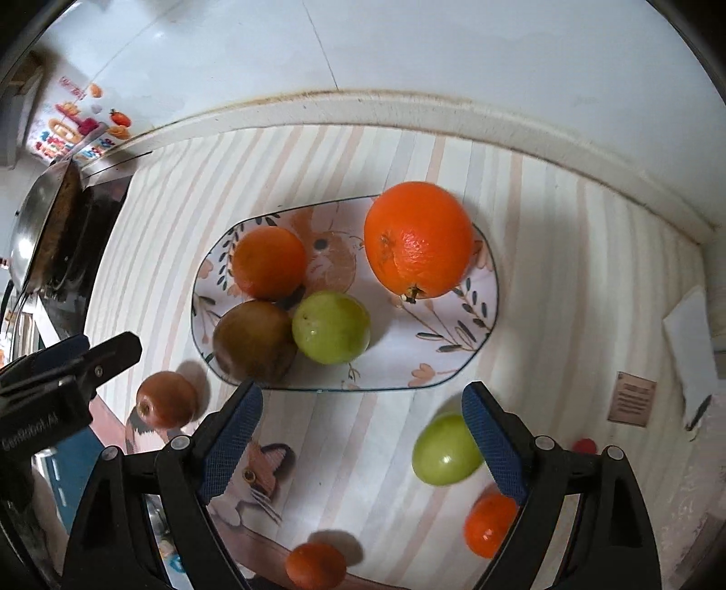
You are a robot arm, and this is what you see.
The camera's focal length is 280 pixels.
Q1. What's the straight distance from the plate near [481, 290] over to the surface at [454, 315] in metres? Leave out the unit.
A1. 0.029

Q2. Find the distance between the plate near [481, 290] and the camera. In metres, please. Leave out the unit.
A2. 0.202

Q3. Estimate depth: the surface at [454, 315]. In metres, please. Leave out the unit.
A3. 0.213

